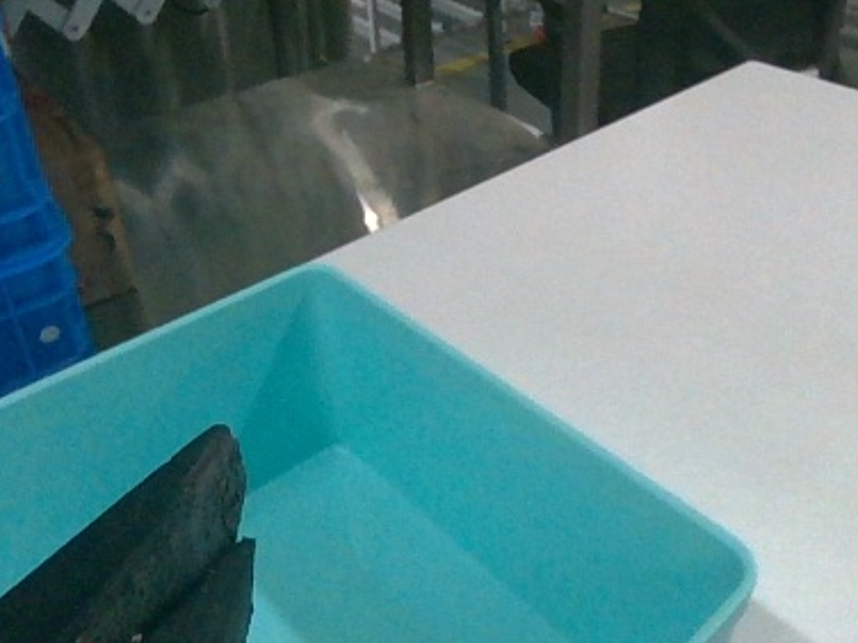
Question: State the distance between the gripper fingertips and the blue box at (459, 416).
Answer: About 10.6 inches.

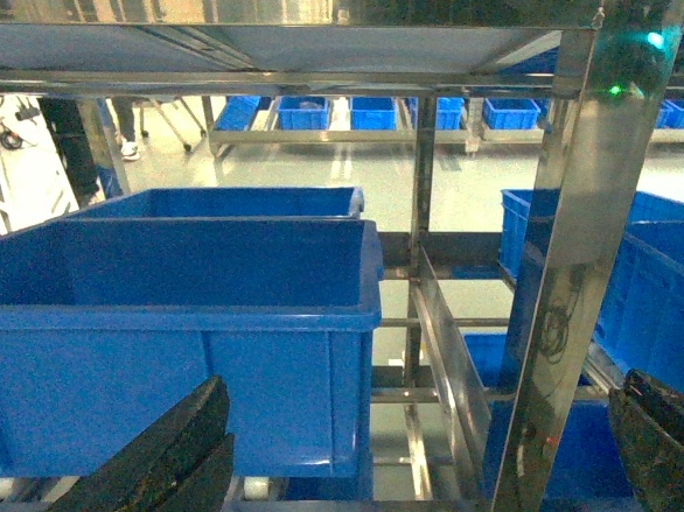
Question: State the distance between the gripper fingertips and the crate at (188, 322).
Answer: About 11.7 inches.

